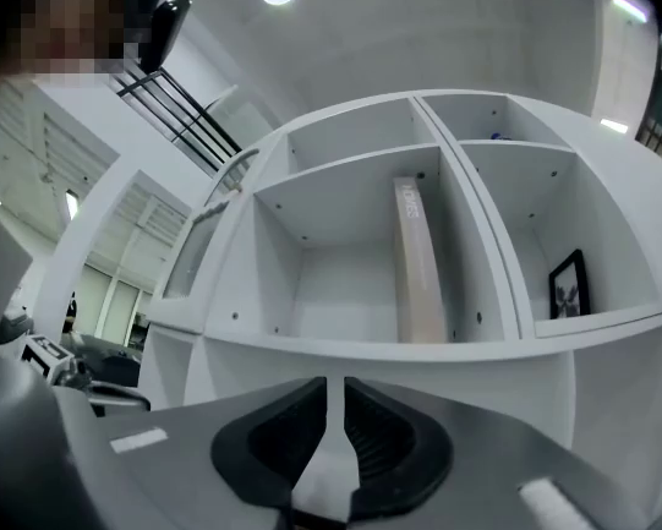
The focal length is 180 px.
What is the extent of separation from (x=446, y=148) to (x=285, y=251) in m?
0.42

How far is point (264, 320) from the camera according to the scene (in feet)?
1.27

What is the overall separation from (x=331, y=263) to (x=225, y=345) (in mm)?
332

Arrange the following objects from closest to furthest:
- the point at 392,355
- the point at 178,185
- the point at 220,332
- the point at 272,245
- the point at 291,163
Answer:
the point at 392,355 < the point at 220,332 < the point at 272,245 < the point at 291,163 < the point at 178,185

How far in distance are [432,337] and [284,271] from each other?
0.39 meters

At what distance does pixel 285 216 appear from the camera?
46.6 cm

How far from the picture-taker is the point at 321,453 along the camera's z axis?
306 millimetres

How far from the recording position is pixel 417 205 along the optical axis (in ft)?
0.87

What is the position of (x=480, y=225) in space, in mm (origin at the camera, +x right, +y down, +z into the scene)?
(169, -48, 175)

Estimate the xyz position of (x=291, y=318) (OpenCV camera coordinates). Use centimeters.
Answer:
(-10.6, 14.4, 47.9)

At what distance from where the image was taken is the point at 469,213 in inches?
7.76

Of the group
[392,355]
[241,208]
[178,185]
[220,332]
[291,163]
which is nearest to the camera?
[392,355]

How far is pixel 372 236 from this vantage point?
1.612 feet

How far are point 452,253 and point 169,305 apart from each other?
578 millimetres

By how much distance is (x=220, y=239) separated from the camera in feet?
1.10

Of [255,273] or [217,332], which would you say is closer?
[217,332]

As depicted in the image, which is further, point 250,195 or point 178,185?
point 178,185

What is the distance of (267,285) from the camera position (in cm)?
41.3

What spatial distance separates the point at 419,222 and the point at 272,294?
34.4cm

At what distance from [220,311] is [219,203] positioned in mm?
293

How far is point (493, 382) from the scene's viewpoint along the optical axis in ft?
0.82

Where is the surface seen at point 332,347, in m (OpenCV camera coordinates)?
(0.001, 0.082, 0.174)
